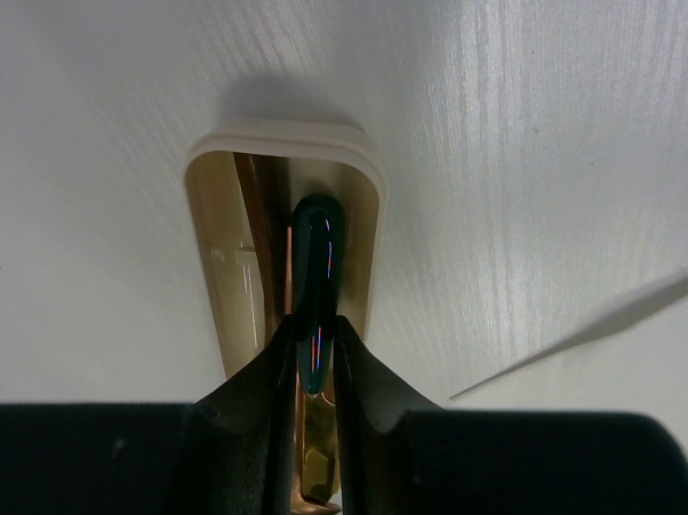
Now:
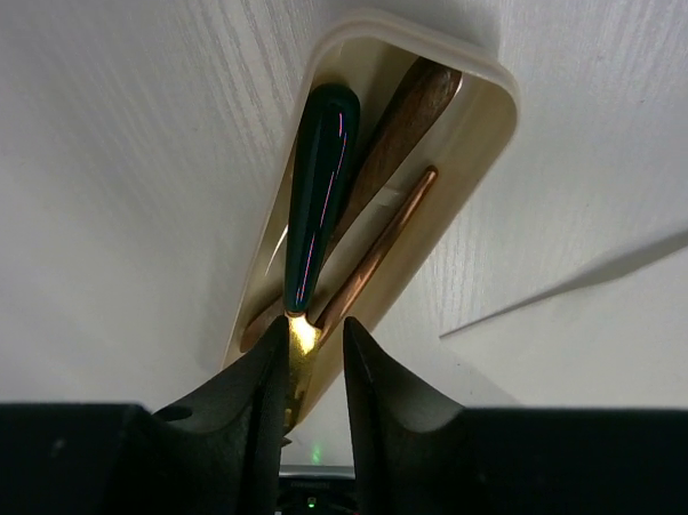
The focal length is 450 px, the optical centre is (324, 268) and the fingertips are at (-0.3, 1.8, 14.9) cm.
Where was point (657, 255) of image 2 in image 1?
[662, 304]
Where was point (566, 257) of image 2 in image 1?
[565, 313]
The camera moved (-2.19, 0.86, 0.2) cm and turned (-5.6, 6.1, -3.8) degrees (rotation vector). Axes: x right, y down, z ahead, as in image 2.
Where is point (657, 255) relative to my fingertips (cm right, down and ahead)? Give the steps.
Match in image 1: (662, 304)
Lens distortion: small
Corrected for the turn = (662, 304) rotated by (5.6, -6.1, 3.8) degrees = (590, 278)
Parallax in x = 590 - 657 = -67 px
Pixels from centre = 590 - 324 = 266 px
Depth = (focal length * move right - pixels from centre * move ahead) / parallax = (450 * (-2.19) - 266 * 0.2) / (-67) = (-985.5 - 53.2) / (-67) = -1038.7 / (-67) = 15.5 cm
Right of the camera = (x - centre x) * depth / focal length = (657 - 324) * 15.5 / 450 = 11.5 cm
Down from the camera = (y - centre y) * depth / focal length = (255 - 268) * 15.5 / 450 = -0.4 cm
Offset = (right, down, depth) - fingertips = (11.5, -0.4, 15.5) - (-0.3, 1.8, 14.9) = (11.8, -2.2, 0.6) cm
Would the fingertips close on that exact spot? no
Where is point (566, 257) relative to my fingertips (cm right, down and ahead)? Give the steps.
Match in image 1: (565, 313)
Lens distortion: small
Corrected for the turn = (565, 313) rotated by (5.6, -6.1, 3.8) degrees = (503, 281)
Parallax in x = 503 - 566 = -63 px
Pixels from centre = 503 - 324 = 179 px
Depth = (focal length * move right - pixels from centre * move ahead) / parallax = (450 * (-2.19) - 179 * 0.2) / (-63) = (-985.5 - 35.8) / (-63) = -1021.3 / (-63) = 16.2 cm
Right of the camera = (x - centre x) * depth / focal length = (566 - 324) * 16.2 / 450 = 8.7 cm
Down from the camera = (y - centre y) * depth / focal length = (257 - 268) * 16.2 / 450 = -0.4 cm
Offset = (right, down, depth) - fingertips = (8.7, -0.4, 16.2) - (-0.3, 1.8, 14.9) = (9.0, -2.2, 1.3) cm
Would the fingertips close on that exact spot? no
